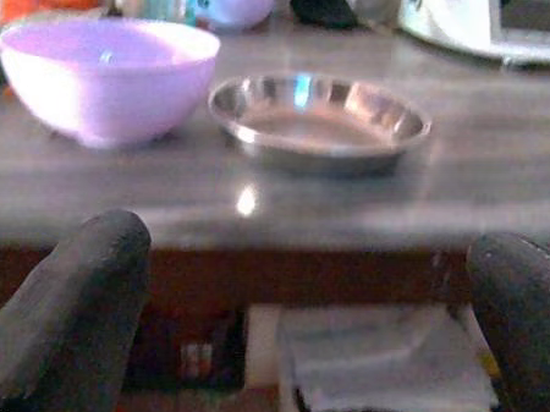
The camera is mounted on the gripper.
Query: Please compare point 83,252 and the shallow steel plate @ 317,119 and say which is nearer to the camera.
Result: point 83,252
Query: Range to point 336,276? Roughly is fine.
Result: 291 millimetres
Query: I'd like to know the distance between point 83,252 and the shallow steel plate @ 317,119. Roughly is fine.
Result: 343 millimetres
Query: Tell me: point 302,224 or point 258,395, which is nearer the camera?
Result: point 302,224
Query: Who's farther from the camera here, point 196,185 or point 419,37?
Result: point 419,37
Query: Tell me the distance between point 258,395 and point 196,185. Roughly is fine.
Result: 838 millimetres
Query: Let me know the depth of point 513,190. Roughly is fine.
Result: 352 millimetres
Query: I'd like to know the distance between point 336,276 and point 302,224. Roughly is fine.
Result: 37 millimetres
